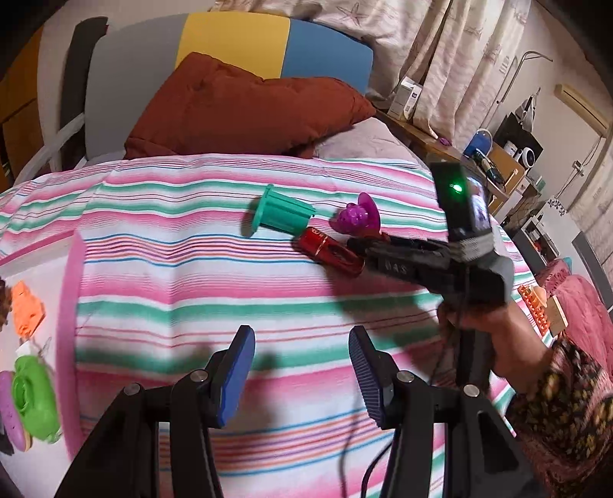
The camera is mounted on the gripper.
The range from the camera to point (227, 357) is 91 millimeters.
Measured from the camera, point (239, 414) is 139 millimeters away.
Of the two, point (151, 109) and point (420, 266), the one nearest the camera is point (420, 266).
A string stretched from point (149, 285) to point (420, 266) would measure 229 millimeters.
